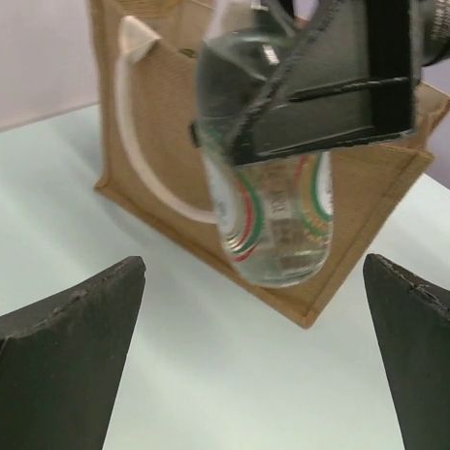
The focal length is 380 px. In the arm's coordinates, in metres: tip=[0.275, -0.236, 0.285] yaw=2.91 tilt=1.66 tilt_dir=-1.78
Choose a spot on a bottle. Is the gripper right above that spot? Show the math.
Bottle: at (272, 207)
Going straight down, the gripper lands at: (189, 447)
Offset right in the picture ≈ 0.010 m
Offset up in the picture ≈ 0.041 m
Picture right, in the arm's axes = (cos(yaw), sin(yaw)) = (cos(2.91), sin(2.91)) = (-0.973, 0.230)
Picture up, in the arm's axes = (-sin(yaw), cos(yaw)) = (-0.230, -0.973)
Move = offset right · picture right + offset up · picture up = 0.010 · (-0.973, 0.230) + 0.041 · (-0.230, -0.973) = (-0.019, -0.038) m
Goal = tip + move = (0.275, -0.236) + (-0.019, -0.038) = (0.256, -0.274) m
Distance to move = √((-0.019)² + (-0.038)²) = 0.042 m
Lined up (within 0.02 m)? 0.042 ≥ 0.02, so no
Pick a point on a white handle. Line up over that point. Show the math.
White handle: at (136, 37)
Going straight down, the gripper lands at: (189, 447)
Offset right in the picture ≈ -0.095 m
Offset up in the picture ≈ 0.228 m
Picture right, in the arm's axes = (cos(yaw), sin(yaw)) = (cos(2.91), sin(2.91)) = (-0.973, 0.230)
Picture up, in the arm's axes = (-sin(yaw), cos(yaw)) = (-0.230, -0.973)
Move = offset right · picture right + offset up · picture up = -0.095 · (-0.973, 0.230) + 0.228 · (-0.230, -0.973) = (0.040, -0.244) m
Goal = tip + move = (0.275, -0.236) + (0.040, -0.244) = (0.315, -0.480) m
Distance to move = √(0.040² + (-0.244)²) = 0.247 m
Lined up to begin with (within 0.02 m)? 0.247 ≥ 0.02, so no
